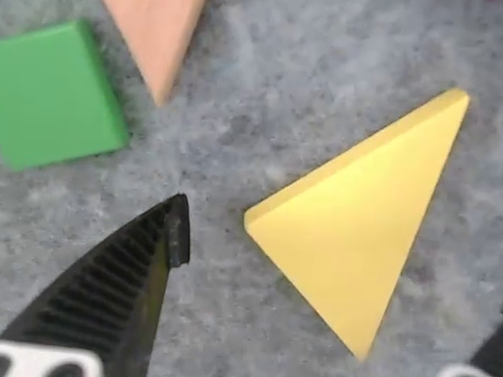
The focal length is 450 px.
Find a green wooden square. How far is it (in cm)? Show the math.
Pixel: (45, 98)
Edge pixels: (25, 34), (58, 161)
Size in the image = sqrt((58 - 25)**2 + (161 - 34)**2) = 131 px
Real size ~ 3.5 cm
Depth = focal length * real size / size in the image = 450 * 3.5 / 131 = 12.0 cm
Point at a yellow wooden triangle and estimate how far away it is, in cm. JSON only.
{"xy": [339, 228], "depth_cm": 13.3}
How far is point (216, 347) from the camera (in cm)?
17.0
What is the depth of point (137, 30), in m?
0.109
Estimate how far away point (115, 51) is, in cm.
12.2
